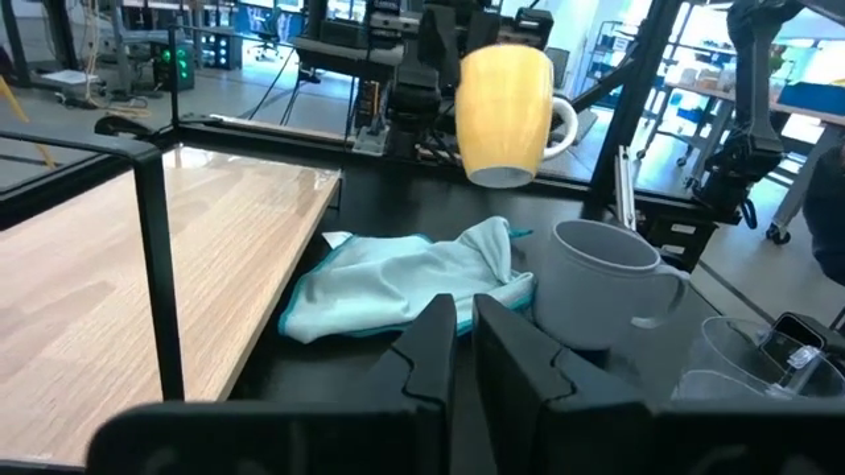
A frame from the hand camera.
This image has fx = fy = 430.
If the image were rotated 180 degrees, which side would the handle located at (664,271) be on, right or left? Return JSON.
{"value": "left"}
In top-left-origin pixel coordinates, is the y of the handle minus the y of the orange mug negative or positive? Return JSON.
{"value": "positive"}
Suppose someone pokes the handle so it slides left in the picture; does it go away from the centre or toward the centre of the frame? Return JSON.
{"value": "toward the centre"}
